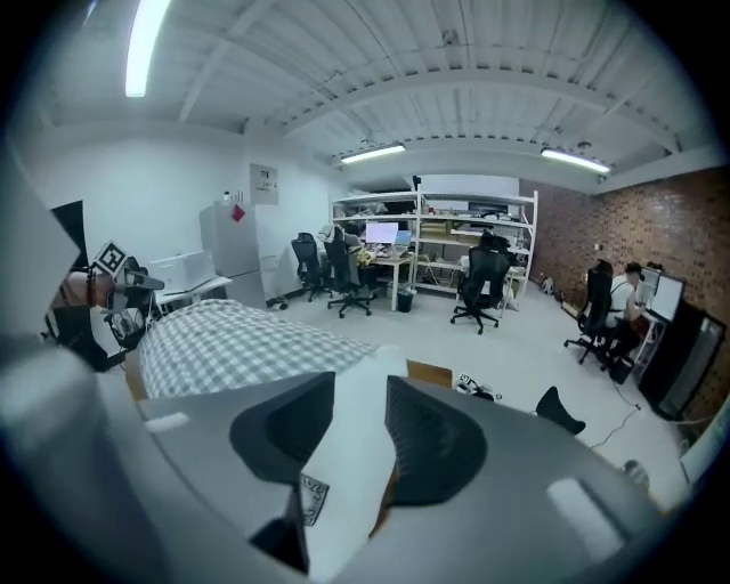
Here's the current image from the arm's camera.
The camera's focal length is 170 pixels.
Prompt: What distance is the surface at x=436, y=156 from the camera at (metres)?
Response: 2.59

Prompt: Hey, which is nearer the camera, the surface at x=432, y=351 or the surface at x=439, y=236?
Response: surface at x=432, y=351

Prompt: Along the camera's optical axis, how much farther is the surface at x=303, y=183 than the surface at x=501, y=358 (metres)?
Response: 1.29

Prompt: How far from the camera would you say the surface at x=524, y=319 is (metres)?
Response: 1.92

Prompt: Less than 1 metre between the lens and the surface at x=308, y=144?
Response: No.

Prompt: How far off is the surface at x=501, y=358 from the surface at x=439, y=236 (metres)?
Response: 1.98

Prompt: The surface at x=524, y=319 is how far from the surface at x=436, y=156 (metres)?
Response: 3.08

Prompt: need distance the surface at x=432, y=351 to the surface at x=308, y=144
Give it in metres.
Response: 3.70

